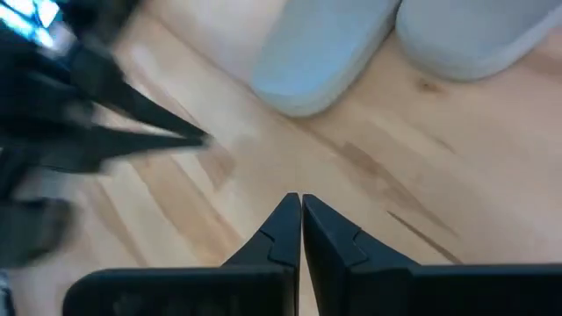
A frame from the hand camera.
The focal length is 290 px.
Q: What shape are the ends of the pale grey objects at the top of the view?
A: Rounded
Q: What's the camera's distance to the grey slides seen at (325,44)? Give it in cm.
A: 19.7 centimetres or so.
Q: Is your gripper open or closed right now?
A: My gripper is closed, or very nearly so, with its black fingertips together.
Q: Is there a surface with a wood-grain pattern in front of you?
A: Yes, a light brown surface with a wood-grain pattern is in view.
